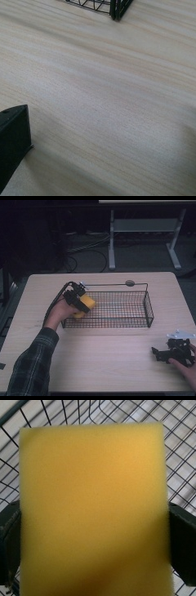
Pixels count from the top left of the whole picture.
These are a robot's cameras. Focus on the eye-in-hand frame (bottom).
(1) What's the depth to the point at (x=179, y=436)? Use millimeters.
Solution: Approximately 168 mm.
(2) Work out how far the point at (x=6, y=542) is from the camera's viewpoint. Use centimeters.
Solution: Approximately 6.3 cm.
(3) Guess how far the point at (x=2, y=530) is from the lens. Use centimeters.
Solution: Approximately 6.3 cm.
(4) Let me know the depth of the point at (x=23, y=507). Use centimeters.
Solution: Approximately 7.9 cm.
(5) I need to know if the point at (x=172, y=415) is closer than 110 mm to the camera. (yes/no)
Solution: No.
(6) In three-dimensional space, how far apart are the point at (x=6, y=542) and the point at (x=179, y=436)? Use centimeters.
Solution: Approximately 16.6 cm.
